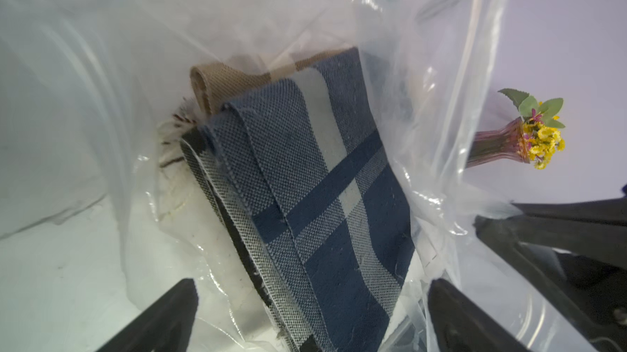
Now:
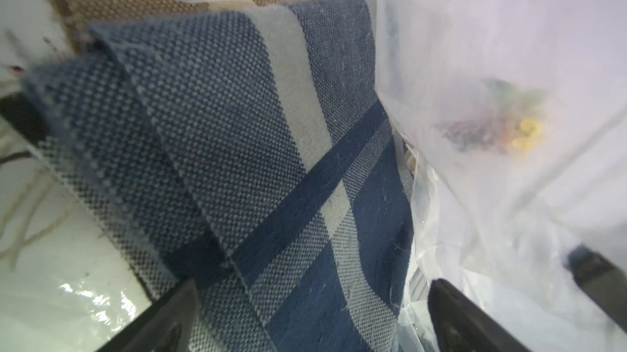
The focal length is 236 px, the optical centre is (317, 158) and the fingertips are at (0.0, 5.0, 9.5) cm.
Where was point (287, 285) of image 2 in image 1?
[317, 242]
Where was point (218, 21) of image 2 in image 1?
[279, 88]
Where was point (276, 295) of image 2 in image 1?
[310, 247]
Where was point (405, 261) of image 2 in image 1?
[411, 246]
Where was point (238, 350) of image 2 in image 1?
[288, 277]
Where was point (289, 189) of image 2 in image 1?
[317, 181]
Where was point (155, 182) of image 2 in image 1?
[250, 173]
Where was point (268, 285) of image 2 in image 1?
[305, 239]
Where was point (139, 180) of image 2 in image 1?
[244, 172]
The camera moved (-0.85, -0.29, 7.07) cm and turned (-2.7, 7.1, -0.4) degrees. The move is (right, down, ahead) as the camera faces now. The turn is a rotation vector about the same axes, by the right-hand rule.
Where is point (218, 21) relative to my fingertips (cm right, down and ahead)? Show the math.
Match in image 1: (279, 88)
Lens distortion: small
Without the rotation = (279, 88) rotated by (2.7, -7.1, 0.4) degrees = (248, 73)
Shift in y = 73 - 21 = 52 px
Pixels from centre = 73 - 158 = -85 px
Depth = (focal length · move down - pixels from centre · move ahead) / shift = (236 · (-0.29) - (-85) · 7.07) / 52 = (-68.44 - (-600.95)) / 52 = 532.51 / 52 = 10.2 cm
Right of the camera ≈ -4.3 cm
Down from the camera ≈ -5.6 cm
Offset = (right, down, depth) - fingertips = (-4.3, -5.6, 10.2) - (0.0, 5.0, 9.5) = (-4.3, -10.6, 0.7) cm
Would closing now pinch that exact spot? no
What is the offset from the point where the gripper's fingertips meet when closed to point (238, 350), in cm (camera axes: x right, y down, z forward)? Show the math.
Match in image 1: (288, 277)
Lens distortion: small
Without the rotation = (288, 277) rotated by (2.7, -7.1, 0.4) degrees = (258, 266)
Shift in y = 266 - 350 = -84 px
Pixels from centre = 266 - 158 = 108 px
Depth = (focal length · move down - pixels from centre · move ahead) / shift = (236 · (-0.29) - 108 · 7.07) / (-84) = (-68.44 - 763.56) / (-84) = -832 / (-84) = 9.9 cm
Right of the camera ≈ -3.3 cm
Down from the camera ≈ 7.6 cm
Offset = (right, down, depth) - fingertips = (-3.3, 7.6, 9.9) - (0.0, 5.0, 9.5) = (-3.3, 2.6, 0.4) cm
Would closing now pinch that exact spot? no
